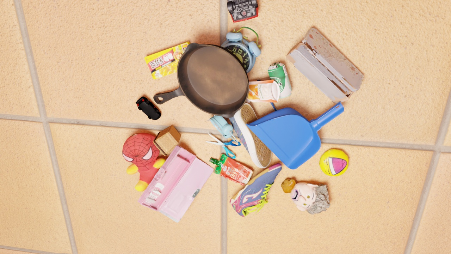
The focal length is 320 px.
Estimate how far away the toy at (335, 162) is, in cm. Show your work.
Opposite edges: (319, 162), (348, 162)
Actual size across the view ≈ 9.5 cm
Size in pixels = 348 - 319 = 29 px
Depth = focal length * actual size / size in pixels = 320 * 9.5 / 29 = 104.8 cm
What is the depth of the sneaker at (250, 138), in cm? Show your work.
Opposite edges: (239, 109), (265, 167)
Actual size across the view ≈ 20.7 cm
Size in pixels = sqrt((265 - 239)^2 + (167 - 109)^2) = 64 px
Depth = focal length * actual size / size in pixels = 320 * 20.7 / 64 = 103.5 cm
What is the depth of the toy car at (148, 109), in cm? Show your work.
Opposite edges: (138, 99), (159, 118)
Actual size across the view ≈ 9.4 cm
Size in pixels = sqrt((159 - 138)^2 + (118 - 99)^2) = 28 px
Depth = focal length * actual size / size in pixels = 320 * 9.4 / 28 = 107.4 cm
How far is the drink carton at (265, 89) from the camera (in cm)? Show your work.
Opposite edges: (248, 91), (279, 91)
Actual size across the view ≈ 9.4 cm
Size in pixels = 279 - 248 = 31 px
Depth = focal length * actual size / size in pixels = 320 * 9.4 / 31 = 97.0 cm
